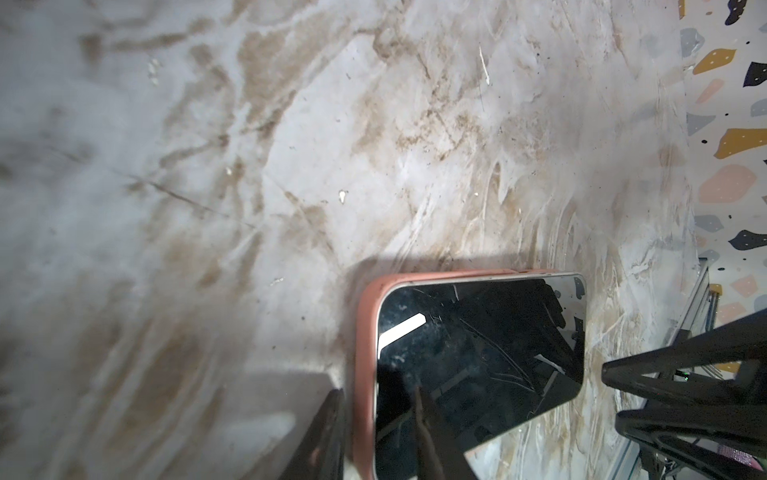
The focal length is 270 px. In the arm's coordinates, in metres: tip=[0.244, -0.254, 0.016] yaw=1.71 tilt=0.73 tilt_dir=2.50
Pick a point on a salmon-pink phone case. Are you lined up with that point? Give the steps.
Salmon-pink phone case: at (364, 332)
Going straight down, the gripper lands at: (376, 409)
Gap right in the picture ~ -0.004 m
Gap up in the picture ~ 0.025 m
Picture right, in the arm's axes = (cos(yaw), sin(yaw)) = (cos(1.71), sin(1.71)) = (-0.139, 0.990)
Picture up, in the arm's axes = (-sin(yaw), cos(yaw)) = (-0.990, -0.139)
Move = gap right * picture right + gap up * picture up = -0.004 * (-0.139, 0.990) + 0.025 * (-0.990, -0.139) = (-0.024, -0.007) m
New position = tip + move = (0.244, -0.254) + (-0.024, -0.007) = (0.220, -0.261) m
Distance to move = sqrt((-0.024)**2 + (-0.007)**2) = 0.025 m
Lined up (within 0.02 m)? 0.025 >= 0.02, so no
